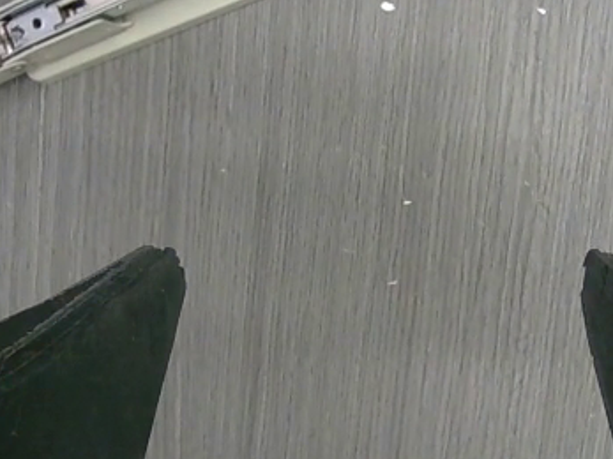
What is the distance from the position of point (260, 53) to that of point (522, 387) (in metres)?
0.178

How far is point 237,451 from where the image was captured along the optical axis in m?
0.318

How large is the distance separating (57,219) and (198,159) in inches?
2.68

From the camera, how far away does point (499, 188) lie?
27.8 centimetres

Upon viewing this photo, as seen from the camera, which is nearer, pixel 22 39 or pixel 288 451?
pixel 22 39

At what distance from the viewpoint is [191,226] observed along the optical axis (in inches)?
11.96

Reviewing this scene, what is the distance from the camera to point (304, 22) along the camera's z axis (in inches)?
11.07

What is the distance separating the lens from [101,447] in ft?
0.380

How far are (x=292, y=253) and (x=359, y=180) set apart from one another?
0.138ft

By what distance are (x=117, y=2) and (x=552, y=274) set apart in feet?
0.664

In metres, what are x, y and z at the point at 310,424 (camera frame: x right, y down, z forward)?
(0.002, 0.084, 0.310)

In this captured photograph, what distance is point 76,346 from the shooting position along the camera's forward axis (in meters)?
0.106

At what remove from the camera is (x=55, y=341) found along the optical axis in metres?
0.099

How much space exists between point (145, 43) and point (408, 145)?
0.117 metres

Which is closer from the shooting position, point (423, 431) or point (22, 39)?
point (22, 39)

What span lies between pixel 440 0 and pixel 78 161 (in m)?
0.167

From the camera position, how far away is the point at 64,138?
307 millimetres

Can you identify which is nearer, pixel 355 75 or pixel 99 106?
pixel 355 75

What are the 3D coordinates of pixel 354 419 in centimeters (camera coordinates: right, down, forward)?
(2.1, 8.2, 30.6)

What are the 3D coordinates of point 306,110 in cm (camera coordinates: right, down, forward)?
(0.0, -4.9, 28.7)

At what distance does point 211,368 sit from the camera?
31.3 centimetres
